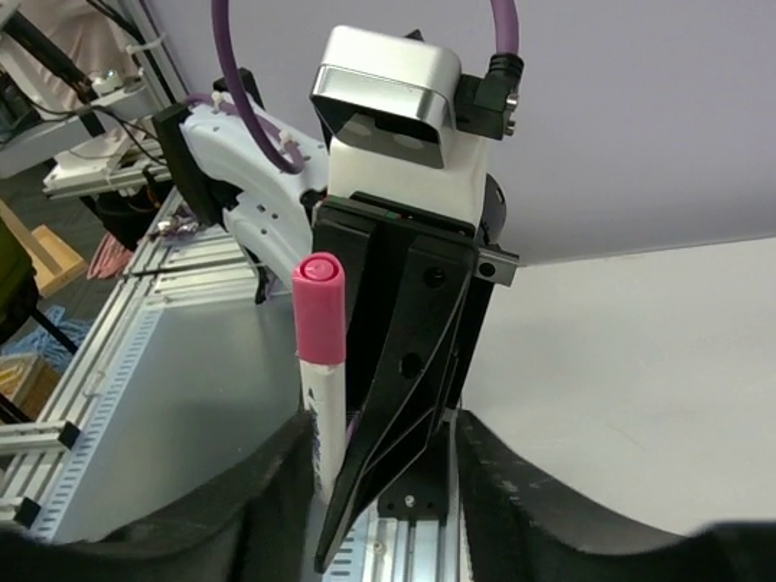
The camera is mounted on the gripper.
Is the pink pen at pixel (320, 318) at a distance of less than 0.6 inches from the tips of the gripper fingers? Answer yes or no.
No

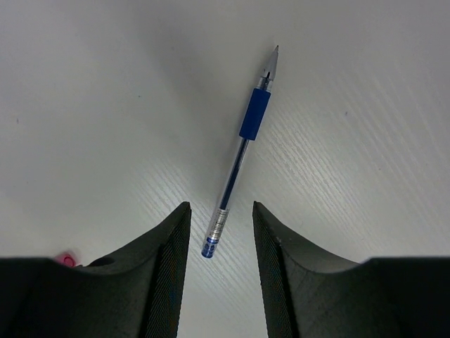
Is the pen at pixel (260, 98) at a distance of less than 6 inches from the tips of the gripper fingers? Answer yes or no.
Yes

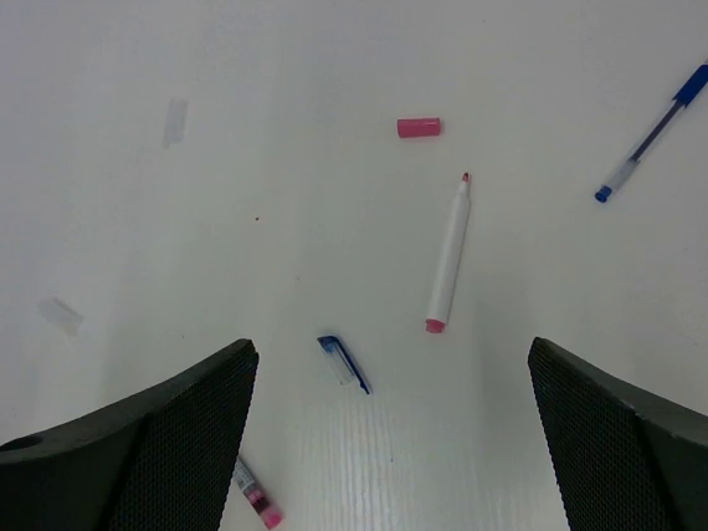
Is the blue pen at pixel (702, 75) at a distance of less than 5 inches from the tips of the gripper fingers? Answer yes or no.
No

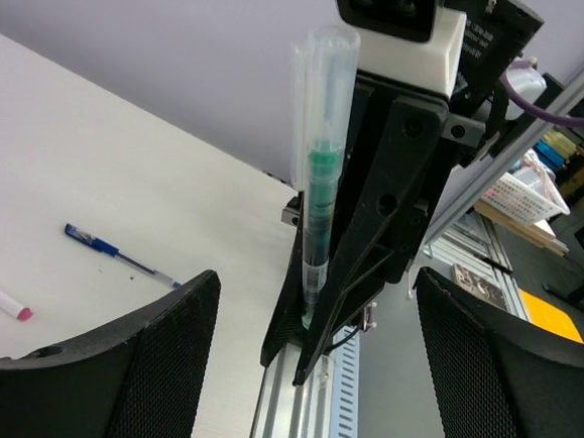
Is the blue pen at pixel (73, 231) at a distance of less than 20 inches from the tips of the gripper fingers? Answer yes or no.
Yes

